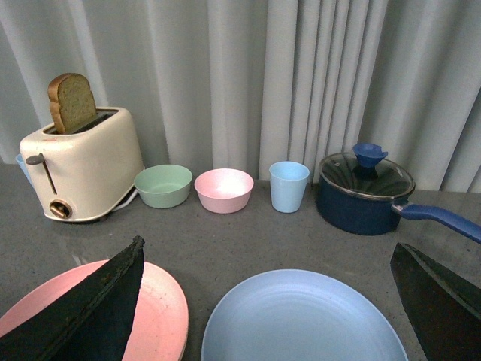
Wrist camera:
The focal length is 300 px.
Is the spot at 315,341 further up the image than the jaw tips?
no
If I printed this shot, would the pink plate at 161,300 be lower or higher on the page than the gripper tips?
lower
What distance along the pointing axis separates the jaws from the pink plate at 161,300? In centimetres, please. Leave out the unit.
18
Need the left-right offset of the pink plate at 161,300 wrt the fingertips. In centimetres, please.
11 left
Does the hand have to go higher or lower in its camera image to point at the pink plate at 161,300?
down
